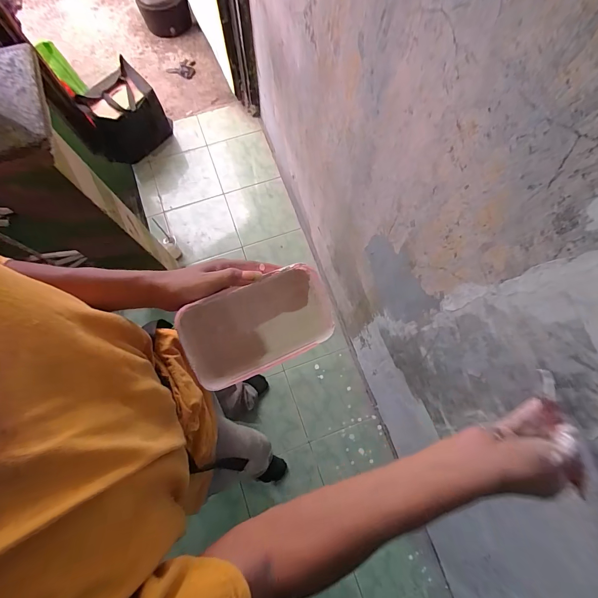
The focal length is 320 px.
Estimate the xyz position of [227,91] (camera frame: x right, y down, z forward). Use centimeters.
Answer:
(-38.2, -111.5, 174.3)

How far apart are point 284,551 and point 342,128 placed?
82.9cm

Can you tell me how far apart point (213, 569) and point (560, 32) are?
544 millimetres

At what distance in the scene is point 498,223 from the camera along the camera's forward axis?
1.351 ft

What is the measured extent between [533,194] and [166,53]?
2.129 metres

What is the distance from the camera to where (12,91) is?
1.662 ft

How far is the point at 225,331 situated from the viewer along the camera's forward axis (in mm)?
471

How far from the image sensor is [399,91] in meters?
0.512

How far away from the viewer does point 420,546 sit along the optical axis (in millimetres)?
1248

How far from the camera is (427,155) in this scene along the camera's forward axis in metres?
0.496

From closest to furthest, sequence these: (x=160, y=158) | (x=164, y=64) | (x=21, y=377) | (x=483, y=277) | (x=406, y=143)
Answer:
(x=21, y=377) < (x=483, y=277) < (x=406, y=143) < (x=160, y=158) < (x=164, y=64)

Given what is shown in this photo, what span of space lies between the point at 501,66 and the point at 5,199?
855 millimetres

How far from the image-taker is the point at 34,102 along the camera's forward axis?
0.515 meters

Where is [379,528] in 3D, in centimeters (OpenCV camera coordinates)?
(7.8, 22.3, 31.6)

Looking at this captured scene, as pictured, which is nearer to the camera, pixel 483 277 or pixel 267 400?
pixel 483 277

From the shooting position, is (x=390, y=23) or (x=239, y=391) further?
(x=239, y=391)

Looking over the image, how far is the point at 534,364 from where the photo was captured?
0.428 meters

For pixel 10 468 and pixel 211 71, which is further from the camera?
pixel 211 71

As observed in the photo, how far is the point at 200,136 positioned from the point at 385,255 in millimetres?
1366

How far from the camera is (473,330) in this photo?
536 millimetres

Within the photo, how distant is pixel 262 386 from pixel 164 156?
1.233m

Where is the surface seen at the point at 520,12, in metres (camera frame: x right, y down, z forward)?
(0.209, -0.270, 0.305)

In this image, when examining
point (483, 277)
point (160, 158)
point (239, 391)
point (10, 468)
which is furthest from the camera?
point (160, 158)
